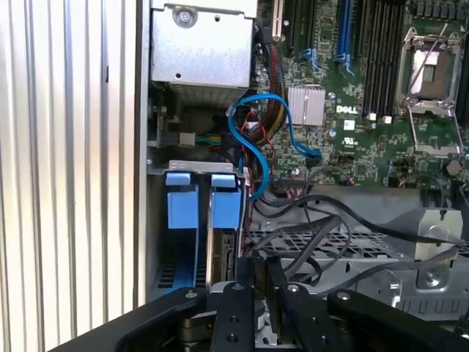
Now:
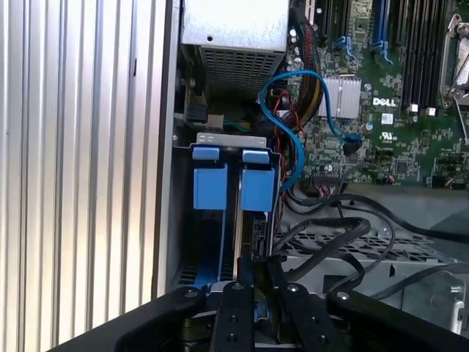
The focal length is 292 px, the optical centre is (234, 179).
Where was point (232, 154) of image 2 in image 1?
[203, 175]
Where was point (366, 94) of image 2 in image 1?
[330, 103]
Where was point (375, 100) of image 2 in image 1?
[338, 107]
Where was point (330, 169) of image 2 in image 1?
[297, 173]
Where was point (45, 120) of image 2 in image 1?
[17, 129]
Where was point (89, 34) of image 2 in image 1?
[59, 41]
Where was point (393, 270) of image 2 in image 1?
[349, 266]
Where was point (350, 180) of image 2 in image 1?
[315, 182]
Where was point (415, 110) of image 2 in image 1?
[373, 118]
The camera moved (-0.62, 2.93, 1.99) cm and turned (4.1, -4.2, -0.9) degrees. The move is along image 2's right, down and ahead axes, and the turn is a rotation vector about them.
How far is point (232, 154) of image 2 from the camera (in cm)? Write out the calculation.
Match in image 1: (203, 175)
Lens distortion: small
With the camera's turn undone = (203, 175) rotated by (-4.1, 4.2, 0.9) degrees = (224, 196)
Parallax in y = 196 - 154 = 42 px
Pixels from centre = 196 - 179 = 17 px
Depth = (focal length * move down - pixels from centre * move ahead) / parallax = (292 * 2.93 - 17 * 1.99) / 42 = (855.56 - 33.83) / 42 = 821.73 / 42 = 19.6 cm
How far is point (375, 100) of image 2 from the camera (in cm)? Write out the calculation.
Match in image 1: (338, 107)
Lens distortion: small
With the camera's turn undone = (338, 107) rotated by (-4.1, 4.2, 0.9) degrees = (362, 129)
Parallax in y = 129 - 100 = 29 px
Pixels from centre = 129 - 179 = -50 px
Depth = (focal length * move down - pixels from centre * move ahead) / parallax = (292 * 2.93 - (-50) * 1.99) / 29 = (855.56 - (-99.5)) / 29 = 955.06 / 29 = 32.9 cm
